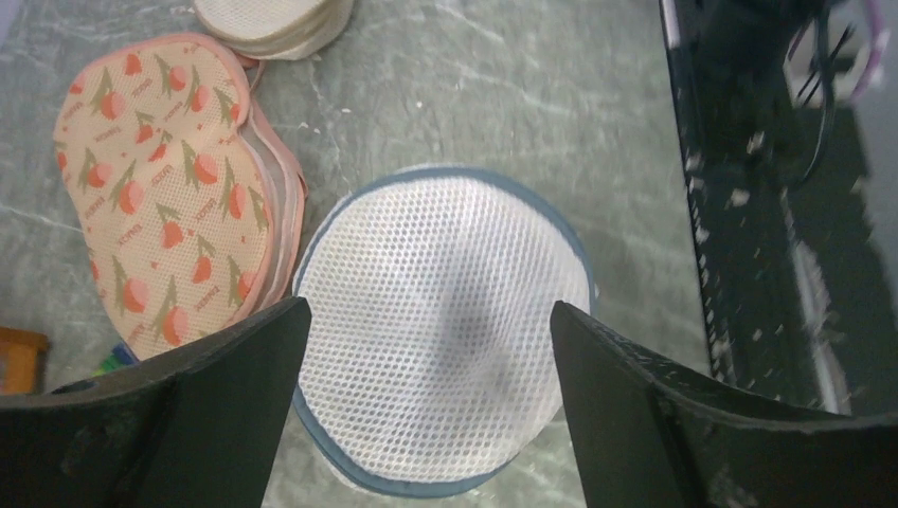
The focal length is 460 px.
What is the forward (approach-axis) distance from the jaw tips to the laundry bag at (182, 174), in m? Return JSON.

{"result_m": 0.204}

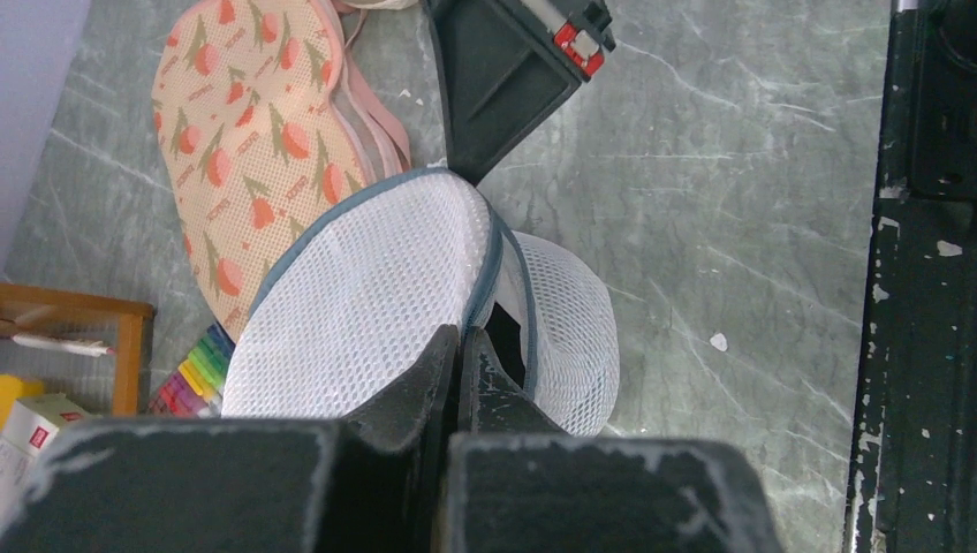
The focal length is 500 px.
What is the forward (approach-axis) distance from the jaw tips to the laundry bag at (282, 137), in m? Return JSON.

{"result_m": 0.229}

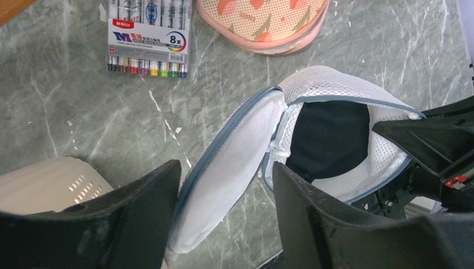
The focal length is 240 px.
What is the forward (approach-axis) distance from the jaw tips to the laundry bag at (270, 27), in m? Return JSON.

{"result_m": 0.244}

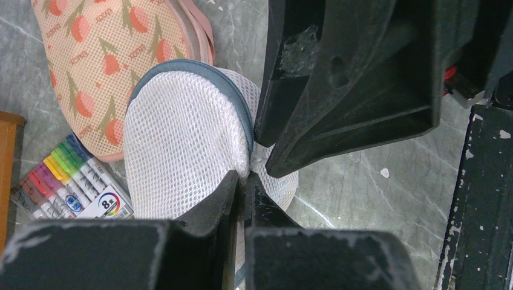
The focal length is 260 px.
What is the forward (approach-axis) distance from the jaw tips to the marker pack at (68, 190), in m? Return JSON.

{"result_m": 0.066}

